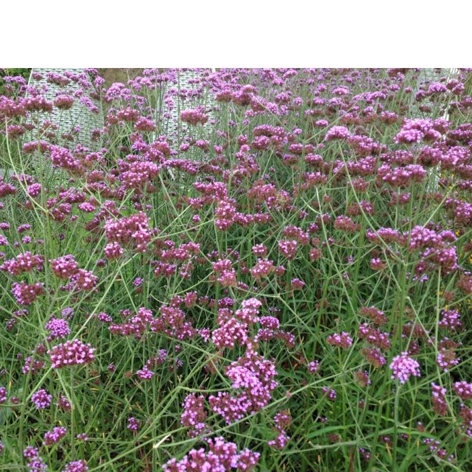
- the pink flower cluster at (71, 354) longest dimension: 48 millimetres
